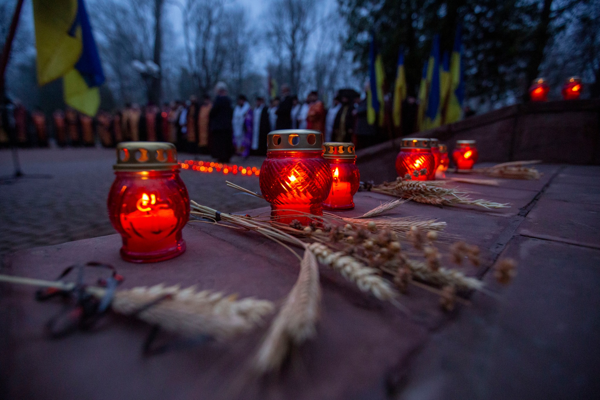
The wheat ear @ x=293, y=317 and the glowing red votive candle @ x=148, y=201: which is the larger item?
the glowing red votive candle
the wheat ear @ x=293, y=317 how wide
1.0 inches
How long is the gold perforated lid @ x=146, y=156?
2.6 inches
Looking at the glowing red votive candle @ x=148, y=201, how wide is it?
3.6 inches
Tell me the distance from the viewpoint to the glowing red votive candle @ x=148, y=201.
15.4 inches
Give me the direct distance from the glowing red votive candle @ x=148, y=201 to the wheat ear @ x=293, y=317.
9.4 inches
